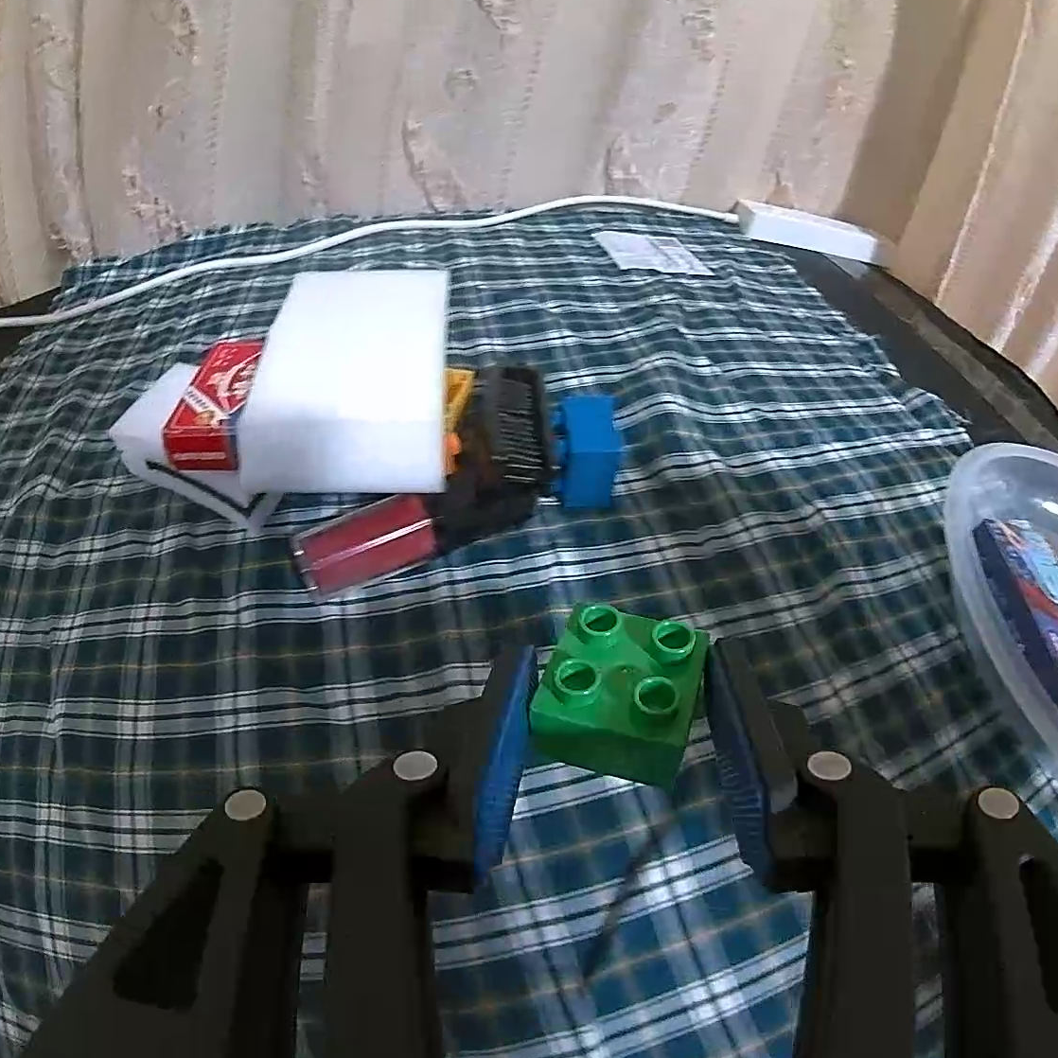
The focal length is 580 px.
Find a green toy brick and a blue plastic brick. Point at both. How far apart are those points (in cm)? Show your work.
Green toy brick: at (617, 694), depth ≈ 10.9 cm
Blue plastic brick: at (590, 447), depth ≈ 20.9 cm
Offset in the image plane ≈ 5.9 cm
Depth offset = 20.9 - 10.9 = 10.0 cm
Straight-line distance = √(offset in the image plane² + depth offset²) = √(5.9² + 10.0²) = 11.6 cm
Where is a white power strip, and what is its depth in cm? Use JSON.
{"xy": [775, 224], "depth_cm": 50.6}
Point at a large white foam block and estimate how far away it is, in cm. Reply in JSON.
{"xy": [343, 403], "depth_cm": 13.9}
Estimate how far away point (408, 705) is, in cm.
16.0
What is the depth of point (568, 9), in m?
0.320
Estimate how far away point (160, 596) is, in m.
0.162
